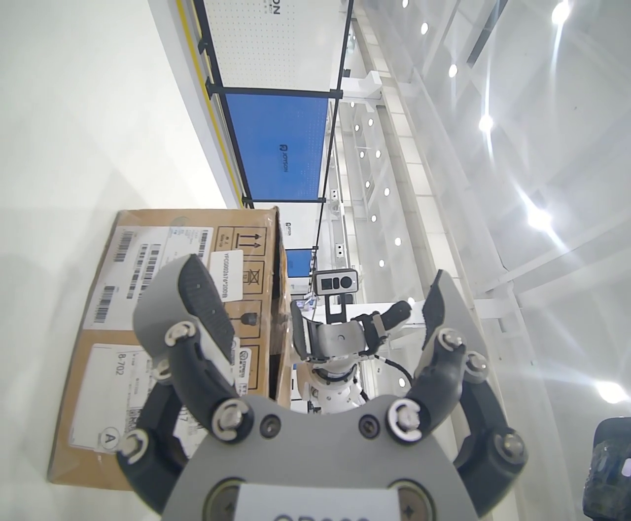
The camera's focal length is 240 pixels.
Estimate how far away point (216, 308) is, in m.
0.10
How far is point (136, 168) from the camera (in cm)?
26.1
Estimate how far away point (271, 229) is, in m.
0.24
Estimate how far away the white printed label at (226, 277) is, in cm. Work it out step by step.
Physical size ≈ 4.8 cm
Opposite edges: (226, 251), (226, 301)
Size in the image = 301 - 251 = 50 px
Distance = focal length · physical size / size in the image = 240 · 4.8 / 50 = 23.0 cm
